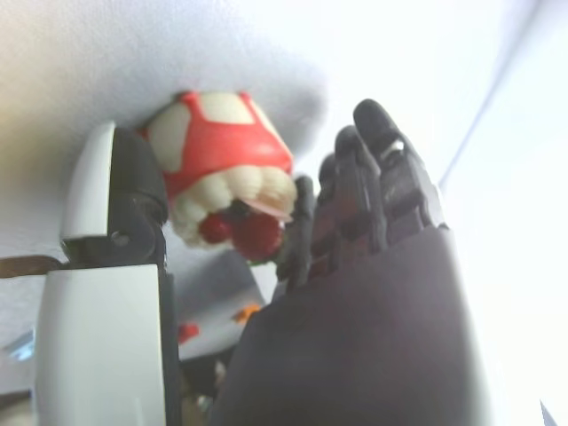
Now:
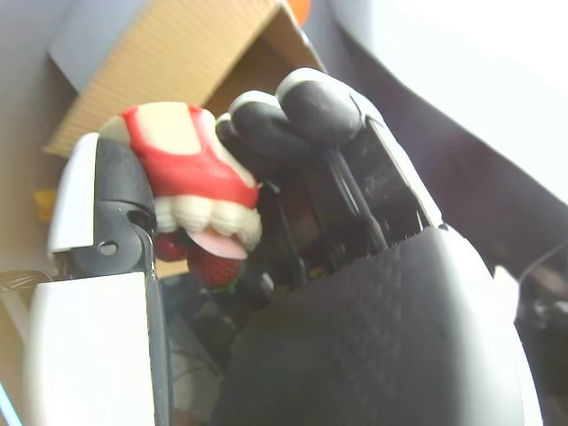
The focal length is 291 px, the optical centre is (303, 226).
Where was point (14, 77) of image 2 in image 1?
[201, 255]
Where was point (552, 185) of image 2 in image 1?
out of view
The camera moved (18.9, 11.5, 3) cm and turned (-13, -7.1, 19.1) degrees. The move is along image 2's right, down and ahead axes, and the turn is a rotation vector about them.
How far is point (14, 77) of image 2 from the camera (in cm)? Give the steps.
Same point in image 1: (201, 255)
Lens distortion: too large to triangulate
Estimated depth ≈ 23.7 cm
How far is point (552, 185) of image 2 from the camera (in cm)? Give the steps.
Same point in image 1: out of view, so can't triangulate
Estimated depth ≈ 37.1 cm
